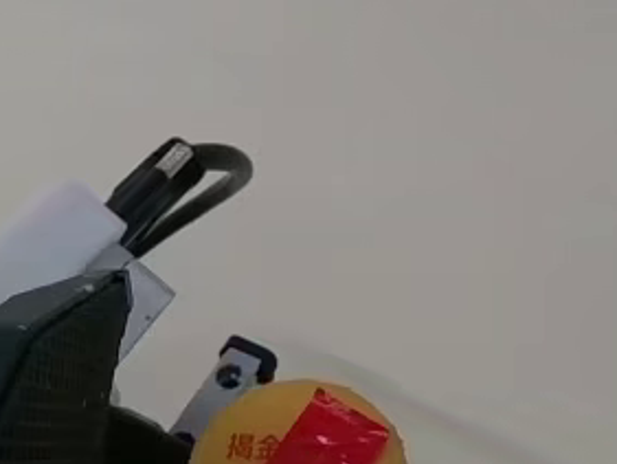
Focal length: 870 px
farther from camera (pixel (x=36, y=100) vs pixel (x=128, y=207)) ... pixel (x=36, y=100)
deeper of pixel (x=350, y=438) and pixel (x=387, y=379) ... pixel (x=387, y=379)
farther from viewpoint pixel (x=550, y=440) vs pixel (x=25, y=273) ... pixel (x=550, y=440)
